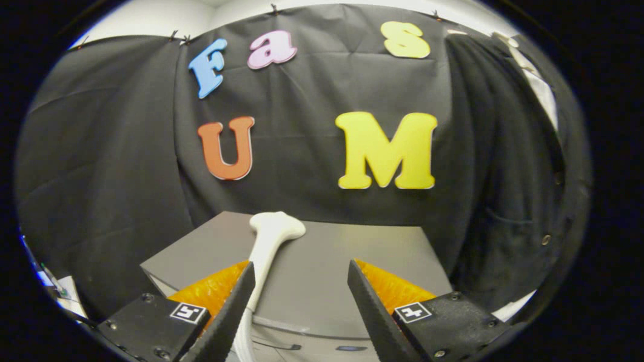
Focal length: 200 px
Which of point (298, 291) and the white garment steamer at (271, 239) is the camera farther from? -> The white garment steamer at (271, 239) lies farther out.
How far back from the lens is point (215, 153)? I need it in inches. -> The camera is 29.0 inches from point (215, 153).
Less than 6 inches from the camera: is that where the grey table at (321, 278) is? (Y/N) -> N
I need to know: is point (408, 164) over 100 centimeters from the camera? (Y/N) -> N
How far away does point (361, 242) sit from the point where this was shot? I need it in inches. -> Around 14.2 inches.
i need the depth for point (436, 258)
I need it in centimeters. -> It's roughly 28.0 centimeters from the lens.
